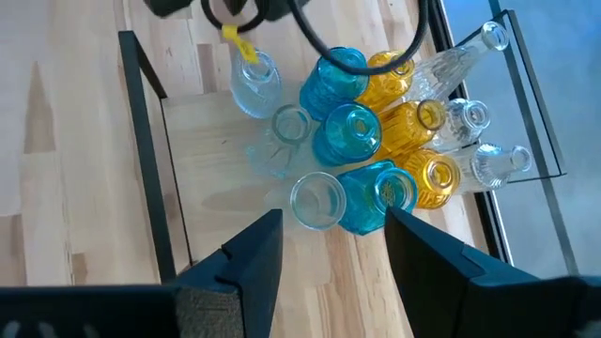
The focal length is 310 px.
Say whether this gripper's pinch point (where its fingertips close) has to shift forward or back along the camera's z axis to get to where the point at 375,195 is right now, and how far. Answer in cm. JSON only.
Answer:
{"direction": "forward", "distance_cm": 17.2}

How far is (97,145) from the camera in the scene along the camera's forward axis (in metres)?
0.378

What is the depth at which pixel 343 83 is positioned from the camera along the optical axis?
0.325 metres

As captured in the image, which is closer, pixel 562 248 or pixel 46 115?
pixel 46 115

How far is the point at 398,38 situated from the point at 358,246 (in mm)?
360

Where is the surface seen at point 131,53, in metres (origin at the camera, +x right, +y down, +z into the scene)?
(-0.134, -0.089, 0.233)

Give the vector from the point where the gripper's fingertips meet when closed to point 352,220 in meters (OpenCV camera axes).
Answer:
(0.036, 0.033, 0.198)

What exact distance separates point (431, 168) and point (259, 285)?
301mm

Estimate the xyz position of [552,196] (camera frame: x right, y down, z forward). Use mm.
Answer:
(1365, 153, 1673)

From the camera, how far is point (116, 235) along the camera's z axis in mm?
368

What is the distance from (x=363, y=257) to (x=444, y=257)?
39.8cm

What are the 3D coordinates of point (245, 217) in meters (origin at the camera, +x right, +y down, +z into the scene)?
(-0.073, 0.058, 0.368)

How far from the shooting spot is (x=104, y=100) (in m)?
0.390

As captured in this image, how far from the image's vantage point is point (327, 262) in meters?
0.432

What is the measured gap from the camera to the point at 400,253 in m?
0.090

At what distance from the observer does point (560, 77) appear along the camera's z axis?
1.845 metres

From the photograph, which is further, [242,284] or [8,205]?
[8,205]

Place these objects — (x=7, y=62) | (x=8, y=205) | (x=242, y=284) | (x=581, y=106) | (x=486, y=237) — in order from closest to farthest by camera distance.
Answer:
(x=242, y=284) < (x=8, y=205) < (x=7, y=62) < (x=486, y=237) < (x=581, y=106)

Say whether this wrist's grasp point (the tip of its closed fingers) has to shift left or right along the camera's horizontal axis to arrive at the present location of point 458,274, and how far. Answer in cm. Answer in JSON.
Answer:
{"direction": "right", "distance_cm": 2.1}

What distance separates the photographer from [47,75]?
1.237 ft

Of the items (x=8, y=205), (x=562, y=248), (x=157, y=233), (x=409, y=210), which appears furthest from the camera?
(x=562, y=248)

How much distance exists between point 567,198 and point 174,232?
82.83 inches

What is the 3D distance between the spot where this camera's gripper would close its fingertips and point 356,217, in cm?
19.8

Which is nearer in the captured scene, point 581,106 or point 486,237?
point 486,237

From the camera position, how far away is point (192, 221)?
35.0 cm

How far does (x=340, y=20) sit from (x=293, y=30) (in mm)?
86

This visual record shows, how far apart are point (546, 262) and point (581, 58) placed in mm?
1331
